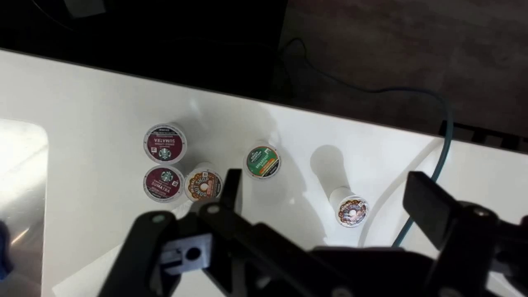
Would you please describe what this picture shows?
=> It shows a white surface seen from above with five small round coffee pods on it, a dark cable at the right, and black gripper parts along the bottom edge.
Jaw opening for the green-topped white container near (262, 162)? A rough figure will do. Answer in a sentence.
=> My estimate is 5cm.
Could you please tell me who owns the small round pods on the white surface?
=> I'm afraid I can't tell who owns them from this photo.
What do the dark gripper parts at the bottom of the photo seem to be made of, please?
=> They seem to be made mostly of black plastic, perhaps with some metal parts.
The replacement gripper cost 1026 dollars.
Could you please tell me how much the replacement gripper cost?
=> 1026 dollars.
